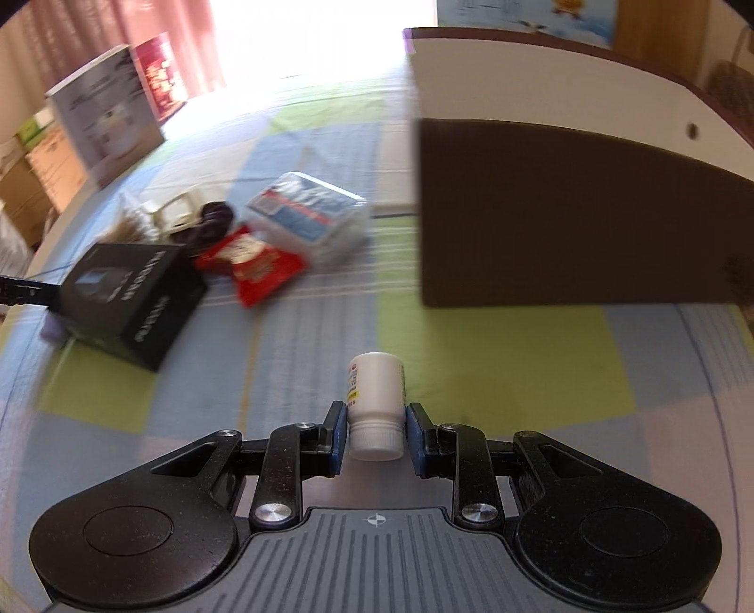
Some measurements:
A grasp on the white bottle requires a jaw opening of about 2.2 cm.
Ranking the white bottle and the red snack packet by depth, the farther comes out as the red snack packet.
